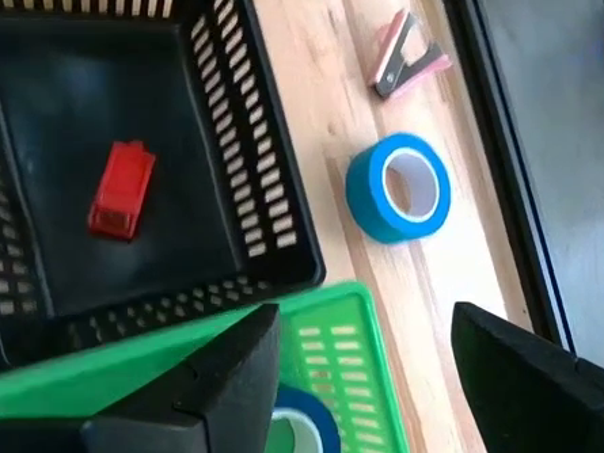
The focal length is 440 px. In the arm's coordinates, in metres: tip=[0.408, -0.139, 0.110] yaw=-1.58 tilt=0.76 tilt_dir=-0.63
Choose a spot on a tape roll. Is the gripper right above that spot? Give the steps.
Tape roll: at (302, 441)
Where the gripper would land: (235, 334)
Gap right in the picture ≈ 0.030 m
Gap up in the picture ≈ -0.049 m
Picture right, in the arm's axes = (cos(yaw), sin(yaw)) = (cos(-1.58), sin(-1.58)) = (-0.009, -1.000)
Picture up, in the arm's axes = (-sin(yaw), cos(yaw)) = (1.000, -0.009)
Move = gap right * picture right + gap up * picture up = 0.030 * (-0.009, -1.000) + (-0.049) * (1.000, -0.009) = (-0.049, -0.030) m
Goal = tip + move = (0.408, -0.139) + (-0.049, -0.030) = (0.359, -0.169) m
Distance to move = sqrt((-0.049)^2 + (-0.030)^2) = 0.057 m
Lined up (within 0.02 m)? 0.057 >= 0.02, so no
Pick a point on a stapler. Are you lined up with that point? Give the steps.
Stapler: at (391, 71)
Where the gripper would land: (235, 334)
Gap right in the picture ≈ 0.086 m
Gap up in the picture ≈ 0.161 m
Picture right, in the arm's axes = (cos(yaw), sin(yaw)) = (cos(-1.58), sin(-1.58)) = (-0.009, -1.000)
Picture up, in the arm's axes = (-sin(yaw), cos(yaw)) = (1.000, -0.009)
Move = gap right * picture right + gap up * picture up = 0.086 * (-0.009, -1.000) + 0.161 * (1.000, -0.009) = (0.160, -0.087) m
Goal = tip + move = (0.408, -0.139) + (0.160, -0.087) = (0.568, -0.226) m
Distance to move = sqrt(0.160^2 + (-0.087)^2) = 0.182 m
Lined up (within 0.02 m)? 0.182 >= 0.02, so no
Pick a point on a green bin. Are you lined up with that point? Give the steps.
Green bin: at (350, 360)
Where the gripper would land: (235, 334)
Gap right in the picture ≈ 0.041 m
Gap up in the picture ≈ -0.012 m
Picture right, in the arm's axes = (cos(yaw), sin(yaw)) = (cos(-1.58), sin(-1.58)) = (-0.009, -1.000)
Picture up, in the arm's axes = (-sin(yaw), cos(yaw)) = (1.000, -0.009)
Move = gap right * picture right + gap up * picture up = 0.041 * (-0.009, -1.000) + (-0.012) * (1.000, -0.009) = (-0.012, -0.041) m
Goal = tip + move = (0.408, -0.139) + (-0.012, -0.041) = (0.396, -0.180) m
Distance to move = sqrt((-0.012)^2 + (-0.041)^2) = 0.043 m
Lined up (within 0.02 m)? 0.043 >= 0.02, so no
